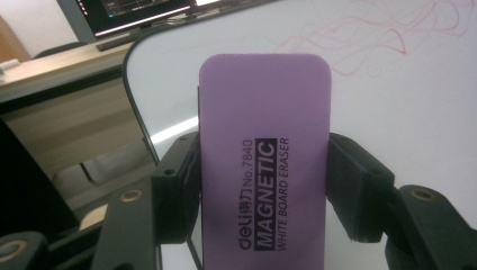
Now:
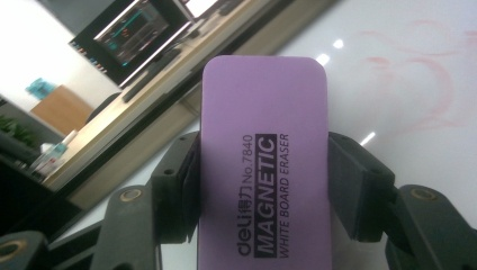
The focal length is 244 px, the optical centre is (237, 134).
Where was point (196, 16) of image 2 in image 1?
[197, 4]
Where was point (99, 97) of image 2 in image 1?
[45, 45]
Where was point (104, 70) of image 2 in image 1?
[84, 11]
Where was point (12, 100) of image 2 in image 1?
out of view
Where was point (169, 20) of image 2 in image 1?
out of view
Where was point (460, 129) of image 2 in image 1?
[456, 39]
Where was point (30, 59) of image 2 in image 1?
out of view
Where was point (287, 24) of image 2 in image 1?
hidden
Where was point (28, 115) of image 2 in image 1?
out of view
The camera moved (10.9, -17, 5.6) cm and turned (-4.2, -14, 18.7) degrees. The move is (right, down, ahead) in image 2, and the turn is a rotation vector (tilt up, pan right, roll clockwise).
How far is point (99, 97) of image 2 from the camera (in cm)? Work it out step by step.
Match in image 1: (45, 45)
Lens distortion: small
Without the rotation = (45, 45) rotated by (4.2, 14, -18.7) degrees = (107, 89)
Shift in x = 107 - 99 = 8 px, too small to triangulate
Depth ~ 496.5 cm
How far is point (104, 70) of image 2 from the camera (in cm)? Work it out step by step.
Match in image 1: (84, 11)
Lens distortion: small
Without the rotation = (84, 11) rotated by (4.2, 14, -18.7) degrees = (124, 47)
Shift in y = 47 - 70 = -23 px
Pixels from centre = 47 - 134 = -87 px
Depth = (focal length * move down - pixels from centre * move ahead) / shift = (244 * (-17) - (-87) * 5.6) / (-23) = (-4148 - (-487.2)) / (-23) = -3660.8 / (-23) = 159.2 cm
